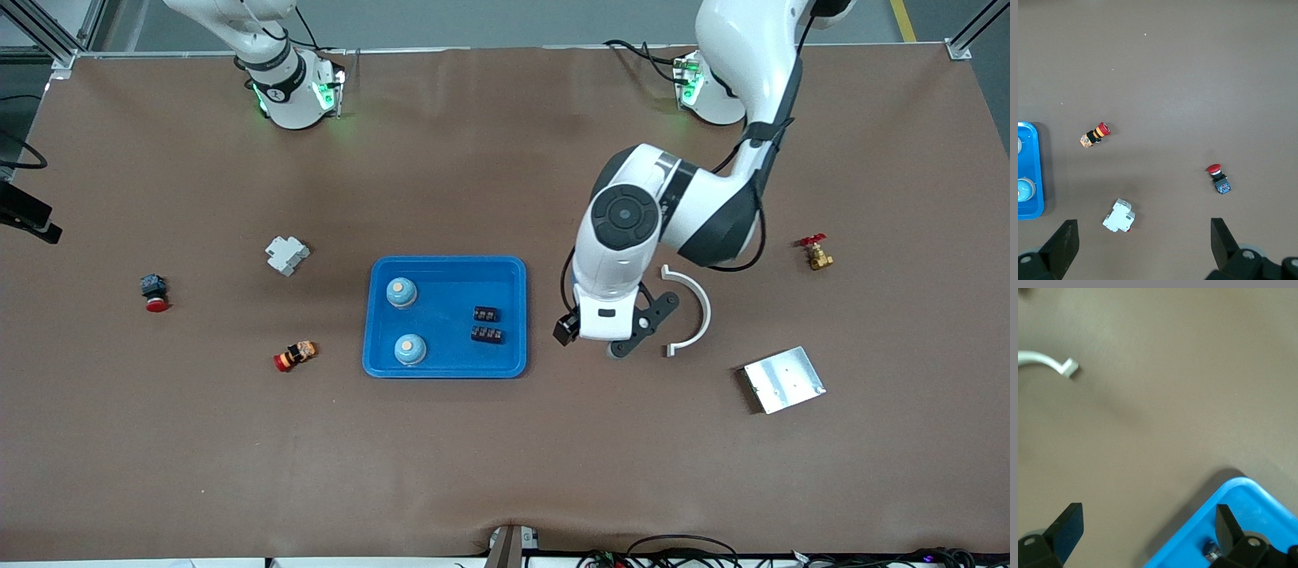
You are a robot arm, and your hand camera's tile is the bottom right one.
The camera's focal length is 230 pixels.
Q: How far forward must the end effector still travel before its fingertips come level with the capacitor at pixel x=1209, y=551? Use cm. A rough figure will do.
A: approximately 19 cm
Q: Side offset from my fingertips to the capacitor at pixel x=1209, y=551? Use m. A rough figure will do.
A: 0.09 m right
